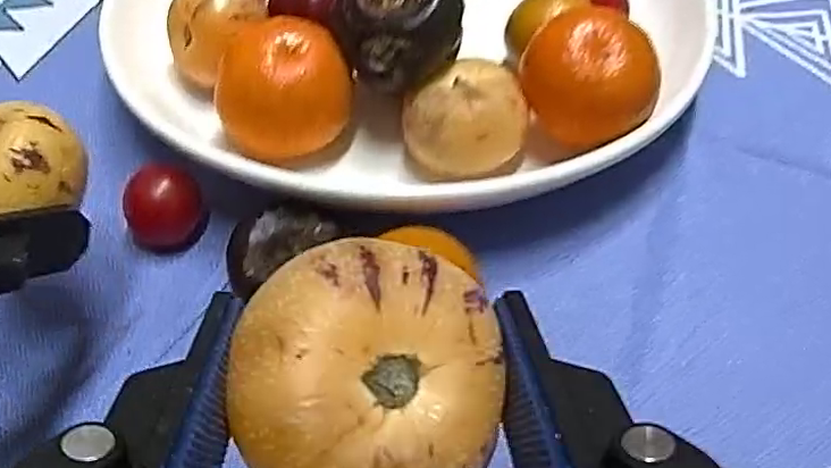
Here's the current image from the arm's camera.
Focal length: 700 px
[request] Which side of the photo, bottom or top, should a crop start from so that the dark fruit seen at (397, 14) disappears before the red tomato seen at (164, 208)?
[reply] top
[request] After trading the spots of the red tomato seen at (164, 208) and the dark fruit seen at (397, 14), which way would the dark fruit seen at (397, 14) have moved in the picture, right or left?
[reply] left
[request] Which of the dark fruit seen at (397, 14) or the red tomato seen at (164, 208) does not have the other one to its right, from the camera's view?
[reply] the dark fruit
